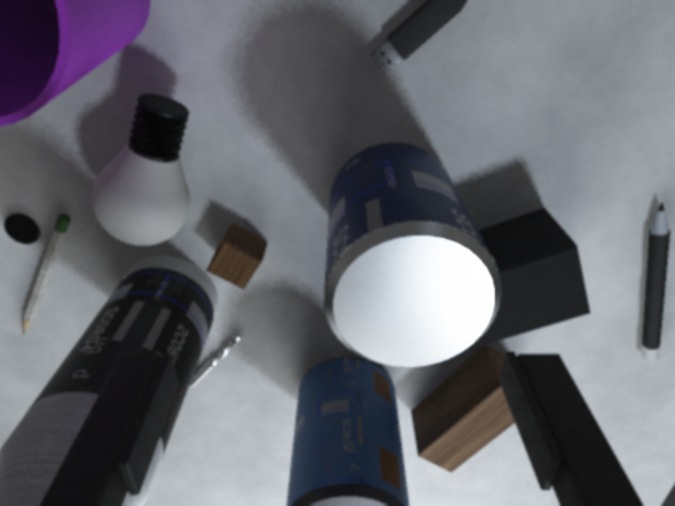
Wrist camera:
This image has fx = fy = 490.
i need the depth for the box at <533, 276>
Options: 566 millimetres | 264 millimetres | 1212 millimetres | 123 millimetres
264 millimetres
Give me the depth of the surface at <193, 40>.
Options: 253 millimetres | 158 millimetres
253 millimetres
depth from camera for the bulb at <146, 176>
Options: 247 millimetres | 519 millimetres | 1093 millimetres | 117 millimetres
247 millimetres
Which is closer: the can at <405, 260>, the cube at <238, 256>?
Options: the cube | the can
the can
whats closer to the camera the USB stick at <415, 31> or the surface at <242, 302>
Options: the surface at <242, 302> | the USB stick at <415, 31>
the USB stick at <415, 31>
